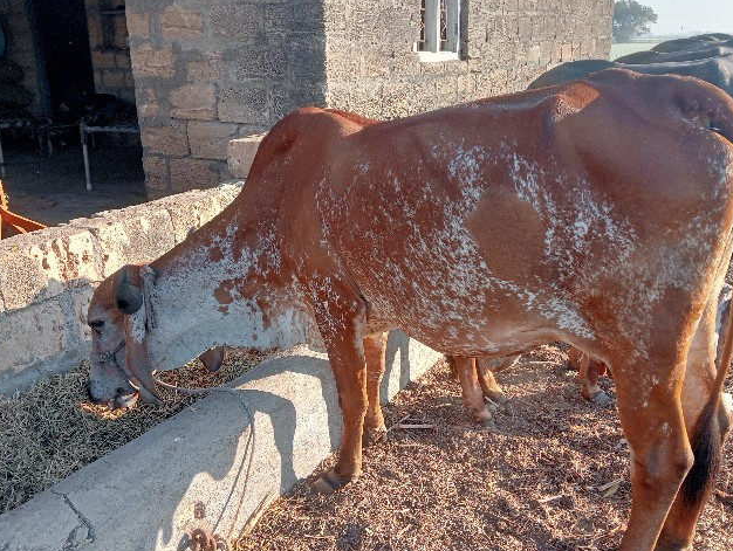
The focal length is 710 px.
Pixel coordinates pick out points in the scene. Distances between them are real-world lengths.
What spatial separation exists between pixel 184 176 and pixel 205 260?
2.97 meters

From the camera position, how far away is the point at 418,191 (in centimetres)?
271

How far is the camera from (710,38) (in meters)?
7.70

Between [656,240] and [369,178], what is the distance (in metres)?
1.13

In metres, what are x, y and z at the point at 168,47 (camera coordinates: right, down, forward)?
(-1.66, -1.91, 5.97)

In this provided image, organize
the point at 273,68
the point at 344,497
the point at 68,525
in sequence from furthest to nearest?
the point at 273,68 → the point at 344,497 → the point at 68,525

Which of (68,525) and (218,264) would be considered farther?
(218,264)

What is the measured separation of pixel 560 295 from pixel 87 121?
829 centimetres

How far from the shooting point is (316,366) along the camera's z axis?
3.72 metres

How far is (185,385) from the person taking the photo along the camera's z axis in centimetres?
416

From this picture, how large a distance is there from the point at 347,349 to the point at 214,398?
66cm

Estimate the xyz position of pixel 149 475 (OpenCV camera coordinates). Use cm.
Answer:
(-82, 76, 272)

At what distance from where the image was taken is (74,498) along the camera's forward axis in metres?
2.50

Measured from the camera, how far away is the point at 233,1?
558cm

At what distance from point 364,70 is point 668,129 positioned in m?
4.11

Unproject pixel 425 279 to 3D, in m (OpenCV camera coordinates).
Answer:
(0.23, 0.01, 2.80)

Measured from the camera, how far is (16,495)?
3095mm

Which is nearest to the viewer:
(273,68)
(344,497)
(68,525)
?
(68,525)

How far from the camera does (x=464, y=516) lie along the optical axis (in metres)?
3.26

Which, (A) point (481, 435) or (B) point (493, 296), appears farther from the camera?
(A) point (481, 435)

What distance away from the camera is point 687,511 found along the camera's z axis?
2838 millimetres

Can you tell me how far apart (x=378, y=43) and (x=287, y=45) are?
1035mm

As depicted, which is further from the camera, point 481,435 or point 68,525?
point 481,435
